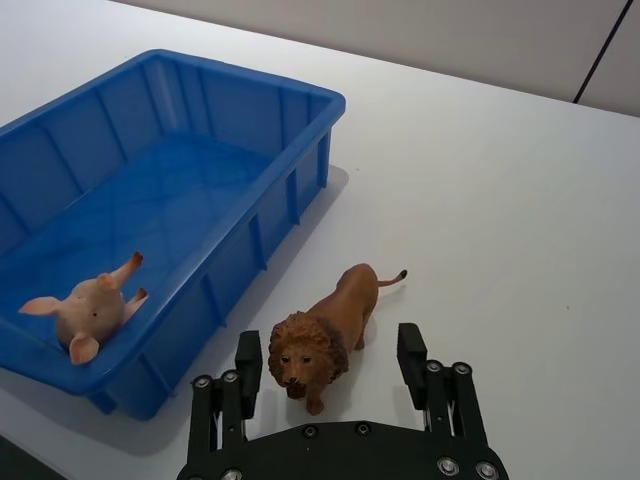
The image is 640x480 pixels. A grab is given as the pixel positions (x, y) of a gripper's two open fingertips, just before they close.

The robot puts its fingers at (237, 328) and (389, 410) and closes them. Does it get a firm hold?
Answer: Yes

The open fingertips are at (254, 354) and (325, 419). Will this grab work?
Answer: Yes

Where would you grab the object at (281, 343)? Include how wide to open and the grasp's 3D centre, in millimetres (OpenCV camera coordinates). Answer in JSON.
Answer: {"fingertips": [[293, 420], [364, 261]], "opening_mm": 90, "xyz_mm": [8, 42, 186]}

